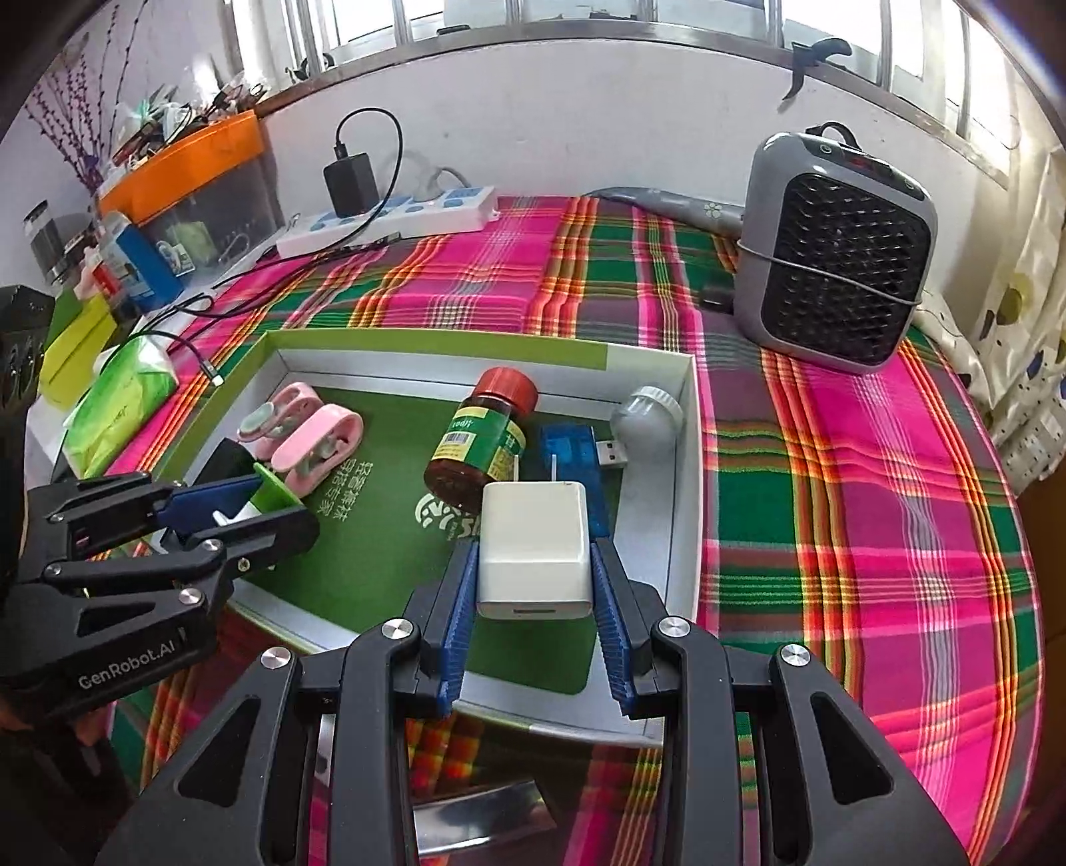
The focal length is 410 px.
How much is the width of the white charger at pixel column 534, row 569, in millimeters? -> approximately 31 mm
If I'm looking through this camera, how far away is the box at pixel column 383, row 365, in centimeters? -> approximately 20.8 cm
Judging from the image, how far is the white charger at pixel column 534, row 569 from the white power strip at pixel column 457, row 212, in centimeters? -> approximately 34.2 cm
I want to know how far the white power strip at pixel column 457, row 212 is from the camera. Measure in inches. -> approximately 13.0 in
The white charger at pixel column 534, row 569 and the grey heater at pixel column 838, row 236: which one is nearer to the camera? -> the white charger
